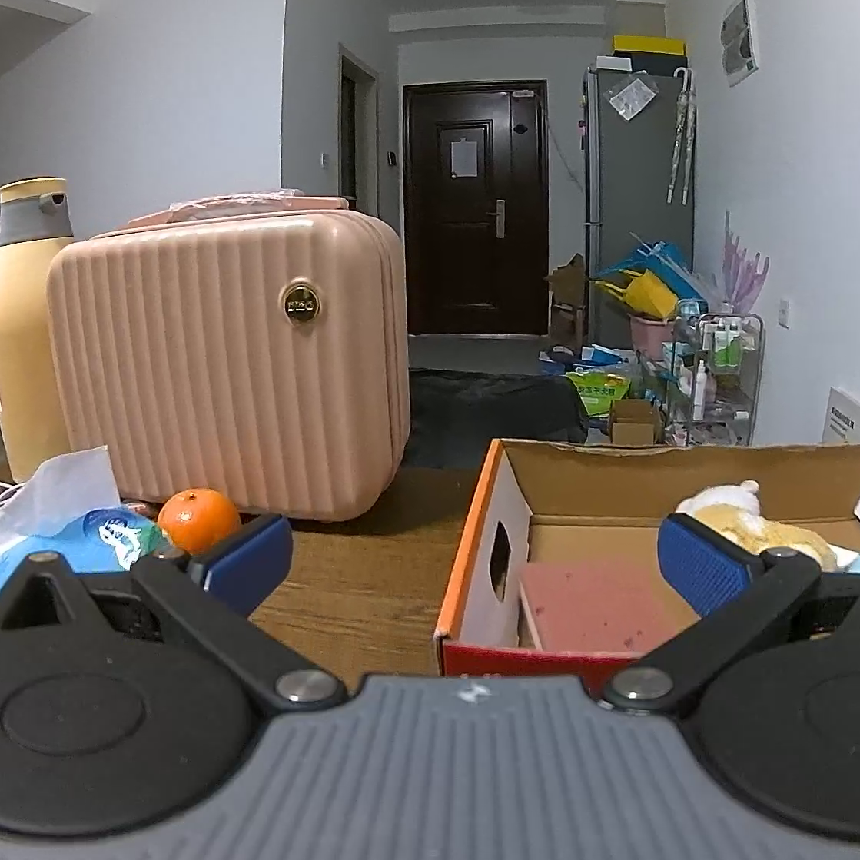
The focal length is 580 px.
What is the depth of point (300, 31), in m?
2.476
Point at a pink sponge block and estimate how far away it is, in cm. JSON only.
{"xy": [588, 604], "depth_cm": 28.9}
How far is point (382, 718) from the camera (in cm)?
5.3
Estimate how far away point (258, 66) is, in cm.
233.1
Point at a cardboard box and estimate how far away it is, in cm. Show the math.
Location: (635, 420)
Edges: (609, 422), (661, 422)
Span in pixels = 661 - 609 = 52 px
Physical span ≈ 19.7 cm
Distance = focal length × physical span / span in pixels = 580 × 19.7 / 52 = 219.7 cm
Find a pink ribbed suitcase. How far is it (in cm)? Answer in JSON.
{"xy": [230, 354], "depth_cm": 38.9}
